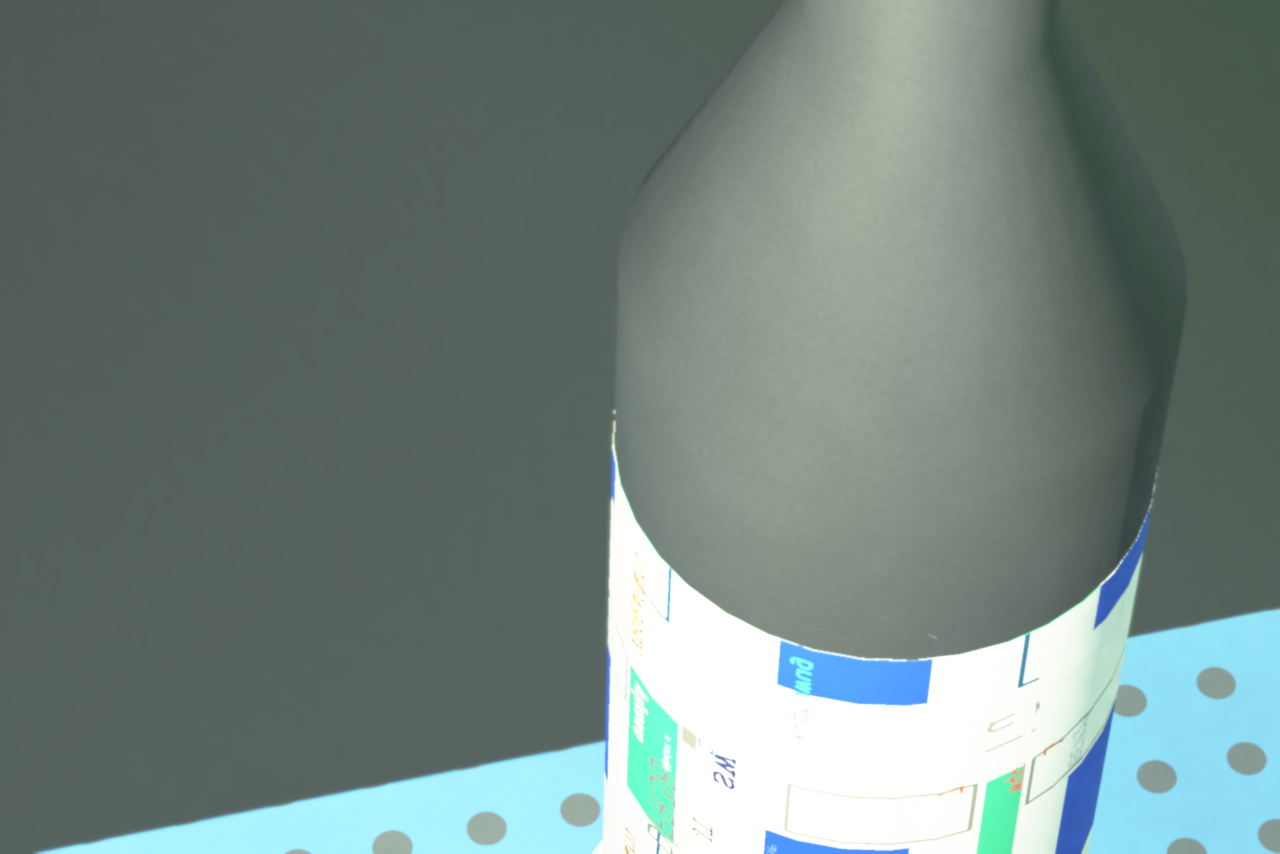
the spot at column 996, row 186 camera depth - 21.6 inches
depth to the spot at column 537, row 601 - 77.5 inches
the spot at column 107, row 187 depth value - 83.3 inches
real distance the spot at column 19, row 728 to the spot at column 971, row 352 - 55.3 inches
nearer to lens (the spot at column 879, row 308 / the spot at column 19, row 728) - The spot at column 879, row 308
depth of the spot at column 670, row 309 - 22.6 inches
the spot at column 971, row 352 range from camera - 22.0 inches
